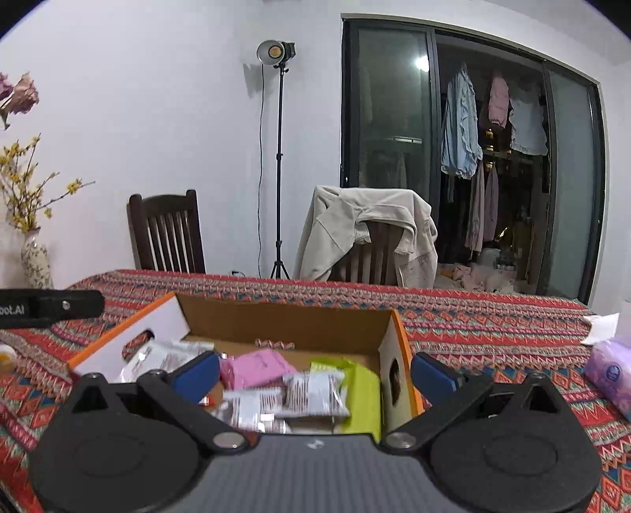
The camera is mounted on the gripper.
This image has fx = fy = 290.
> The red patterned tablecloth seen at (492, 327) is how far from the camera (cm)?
about 46.4 centimetres
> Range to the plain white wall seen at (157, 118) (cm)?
about 85.2 centimetres
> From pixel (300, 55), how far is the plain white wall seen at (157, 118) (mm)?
about 1231 millimetres
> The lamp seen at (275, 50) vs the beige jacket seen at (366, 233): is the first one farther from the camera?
yes
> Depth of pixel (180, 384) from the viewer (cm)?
about 9.3 centimetres
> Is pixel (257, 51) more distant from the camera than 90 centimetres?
yes
